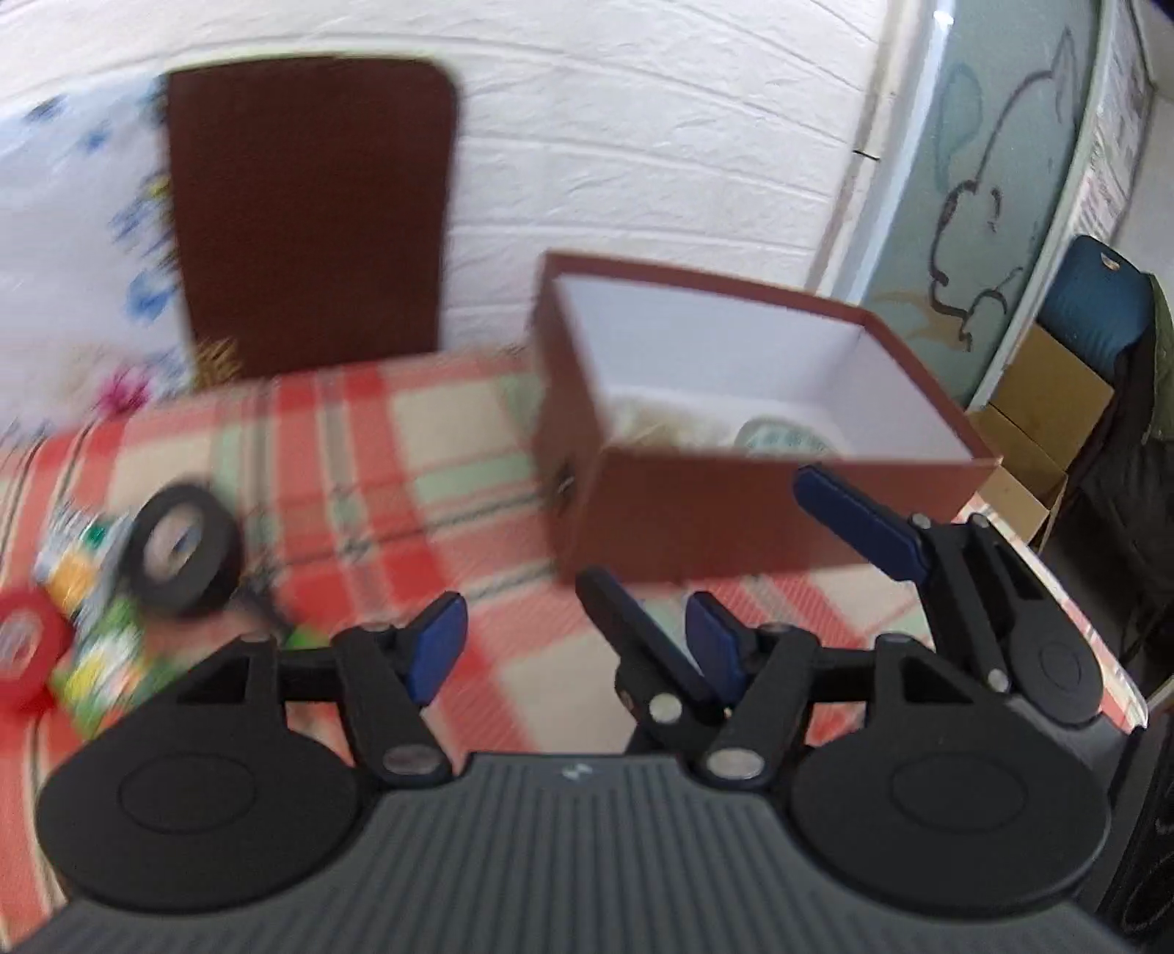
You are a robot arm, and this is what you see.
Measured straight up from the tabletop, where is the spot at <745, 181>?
The spot at <745, 181> is 15.0 cm above the tabletop.
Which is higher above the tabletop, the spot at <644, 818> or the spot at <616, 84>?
Of the spot at <644, 818> and the spot at <616, 84>, the spot at <616, 84> is higher.
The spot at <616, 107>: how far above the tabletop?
The spot at <616, 107> is 19.9 cm above the tabletop.
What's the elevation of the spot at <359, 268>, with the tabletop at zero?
The spot at <359, 268> is 6.8 cm above the tabletop.
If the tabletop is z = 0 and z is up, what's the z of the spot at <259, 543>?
The spot at <259, 543> is 0.0 cm above the tabletop.
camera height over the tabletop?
The lens's height over the tabletop is 23.6 cm.
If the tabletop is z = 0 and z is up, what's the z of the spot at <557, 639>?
Measured up from the tabletop, the spot at <557, 639> is at 0.0 cm.
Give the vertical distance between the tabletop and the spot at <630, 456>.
The spot at <630, 456> is 10.2 cm above the tabletop.
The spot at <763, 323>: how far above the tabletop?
Measured up from the tabletop, the spot at <763, 323> is at 7.7 cm.
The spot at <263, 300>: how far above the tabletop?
The spot at <263, 300> is 5.4 cm above the tabletop.
